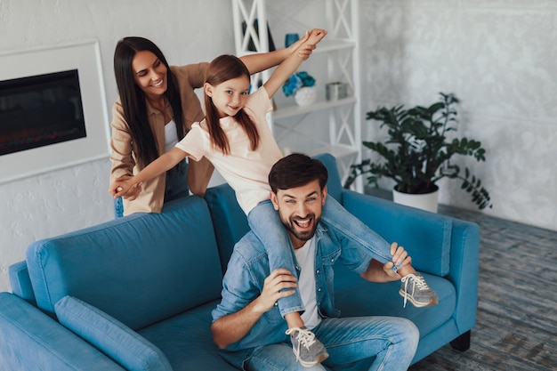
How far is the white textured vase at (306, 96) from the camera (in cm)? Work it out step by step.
Edge pixels: (294, 96), (317, 96)
Physical size ≈ 14.7 cm
Size in pixels = 317 - 294 = 23 px
Focal length ≈ 710 px
Distance = focal length * physical size / size in pixels = 710 * 14.7 / 23 = 453.8 cm
